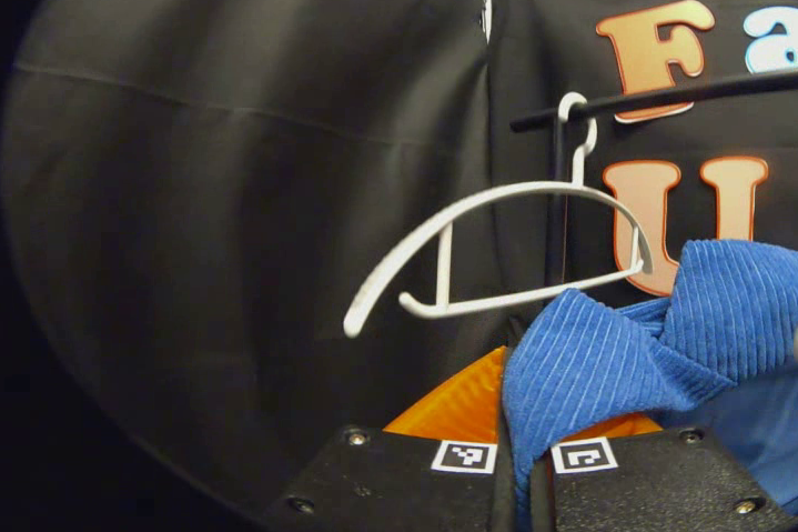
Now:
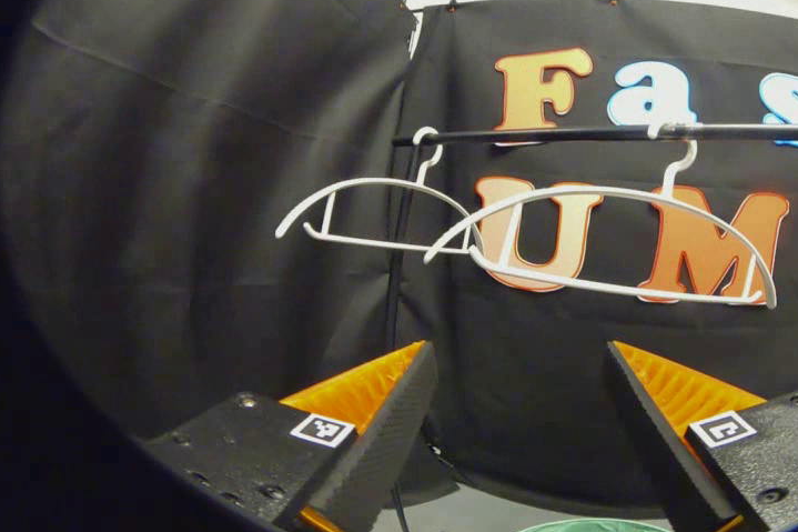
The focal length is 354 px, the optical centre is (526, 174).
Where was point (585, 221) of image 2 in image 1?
[750, 204]
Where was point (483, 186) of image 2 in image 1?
[613, 175]
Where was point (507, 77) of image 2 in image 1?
[615, 41]
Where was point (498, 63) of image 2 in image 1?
[600, 27]
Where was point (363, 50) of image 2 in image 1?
[430, 34]
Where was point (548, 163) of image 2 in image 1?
[693, 138]
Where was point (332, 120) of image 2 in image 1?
[414, 119]
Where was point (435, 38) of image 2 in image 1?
[512, 13]
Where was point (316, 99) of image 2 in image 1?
[389, 96]
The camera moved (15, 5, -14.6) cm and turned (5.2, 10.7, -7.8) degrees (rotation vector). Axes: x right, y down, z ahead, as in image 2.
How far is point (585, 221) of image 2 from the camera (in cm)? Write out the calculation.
In image 1: (750, 204)
Lens distortion: too large to triangulate
Depth by eye: about 76.1 cm
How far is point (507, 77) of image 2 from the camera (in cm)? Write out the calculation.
In image 1: (615, 41)
Lens distortion: too large to triangulate
Depth by eye: about 91.6 cm
